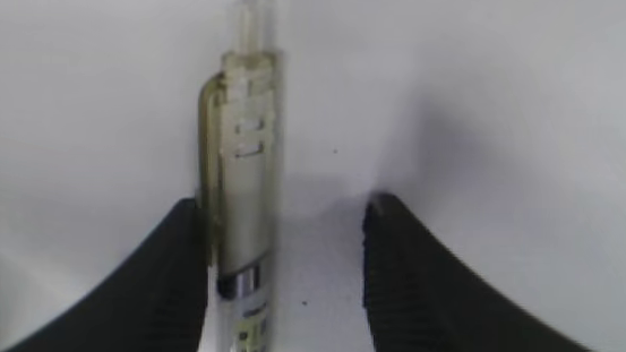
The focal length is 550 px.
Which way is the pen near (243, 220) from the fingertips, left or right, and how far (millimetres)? 8 mm to the left
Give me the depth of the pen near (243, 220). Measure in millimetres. 113 mm
